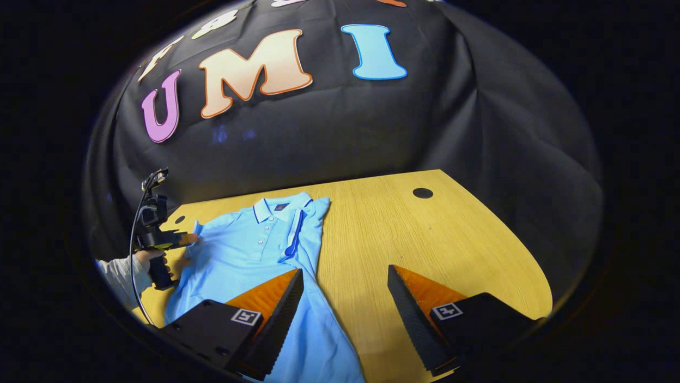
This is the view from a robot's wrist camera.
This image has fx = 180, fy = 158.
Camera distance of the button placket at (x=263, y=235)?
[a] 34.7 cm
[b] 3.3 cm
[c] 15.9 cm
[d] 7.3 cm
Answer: a
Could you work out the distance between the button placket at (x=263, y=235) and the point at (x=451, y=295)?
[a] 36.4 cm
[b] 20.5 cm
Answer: a
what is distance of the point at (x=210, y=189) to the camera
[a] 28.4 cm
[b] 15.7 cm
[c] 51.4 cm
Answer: c
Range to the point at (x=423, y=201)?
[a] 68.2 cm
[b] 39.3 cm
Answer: b
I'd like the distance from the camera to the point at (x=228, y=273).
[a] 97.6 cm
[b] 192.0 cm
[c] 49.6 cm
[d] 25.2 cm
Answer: d
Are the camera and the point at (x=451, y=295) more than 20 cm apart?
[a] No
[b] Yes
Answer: a
